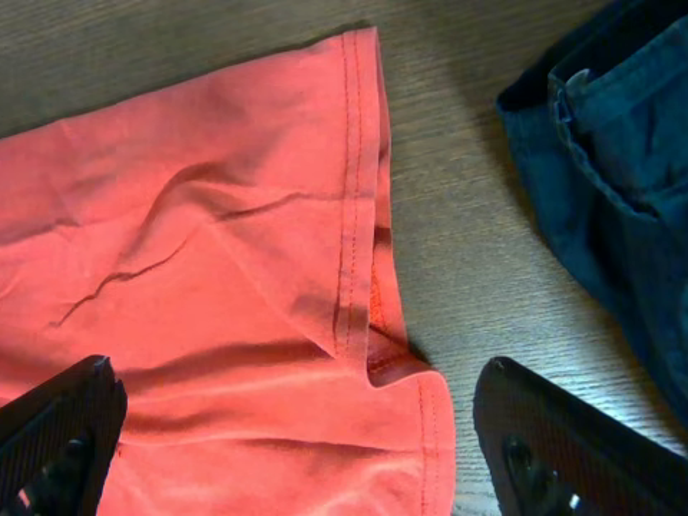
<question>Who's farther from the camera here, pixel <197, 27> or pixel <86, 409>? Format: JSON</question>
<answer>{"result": "pixel <197, 27>"}</answer>
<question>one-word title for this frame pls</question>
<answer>Laundry</answer>
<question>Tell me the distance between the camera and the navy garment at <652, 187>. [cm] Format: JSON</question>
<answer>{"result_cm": 13.2}</answer>
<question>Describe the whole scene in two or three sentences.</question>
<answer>A coral-red piece of fabric with stitched hems lies loosely folded and wrinkled on a dark, wood-grained surface. A dark blue cloth item is bunched up at the upper right. Two black gripper fingers reach in from the bottom corners, and neither is clearly holding anything.</answer>
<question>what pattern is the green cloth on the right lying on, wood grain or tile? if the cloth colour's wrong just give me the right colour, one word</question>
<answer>Blue</answer>
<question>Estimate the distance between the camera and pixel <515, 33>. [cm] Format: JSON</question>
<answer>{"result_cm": 20.3}</answer>
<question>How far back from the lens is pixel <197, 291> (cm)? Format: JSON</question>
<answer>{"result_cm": 22.3}</answer>
